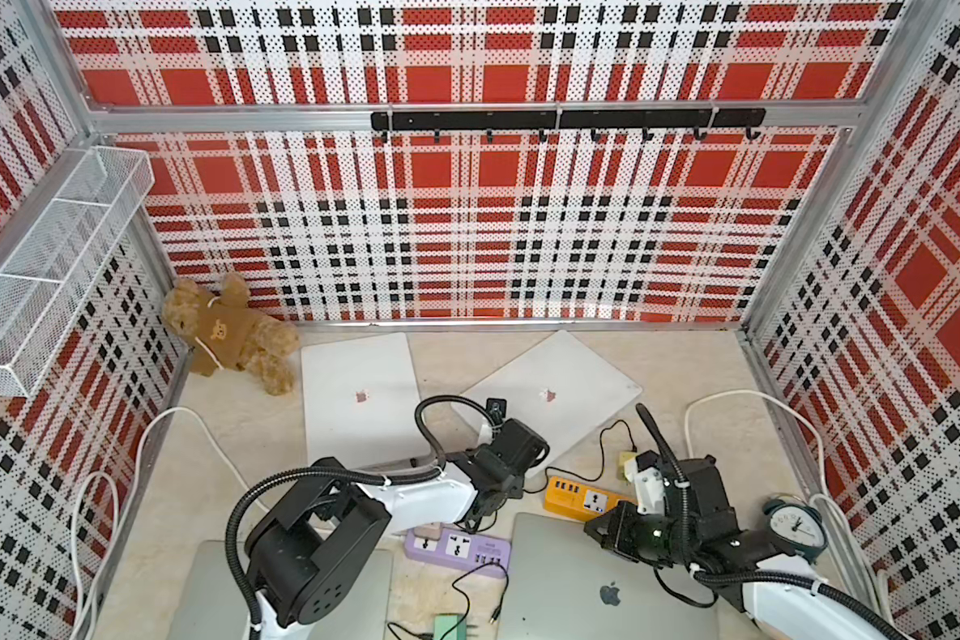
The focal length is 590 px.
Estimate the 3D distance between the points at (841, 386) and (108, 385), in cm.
124.1
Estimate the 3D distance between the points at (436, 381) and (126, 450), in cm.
56.9
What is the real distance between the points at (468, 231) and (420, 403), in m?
0.433
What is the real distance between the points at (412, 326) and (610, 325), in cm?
43.9
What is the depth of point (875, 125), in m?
0.904
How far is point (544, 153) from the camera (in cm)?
98.9
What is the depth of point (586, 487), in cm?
97.5
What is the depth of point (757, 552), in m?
0.610
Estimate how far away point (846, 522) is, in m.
0.994
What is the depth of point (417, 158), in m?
0.988
